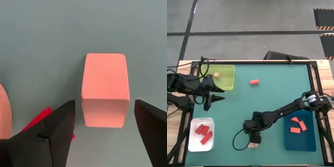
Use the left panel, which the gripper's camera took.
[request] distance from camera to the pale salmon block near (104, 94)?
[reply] Roughly 8.6 centimeters.
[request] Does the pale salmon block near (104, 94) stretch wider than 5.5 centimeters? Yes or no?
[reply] No.
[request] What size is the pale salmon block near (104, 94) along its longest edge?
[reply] Best guess, 5.2 centimeters.
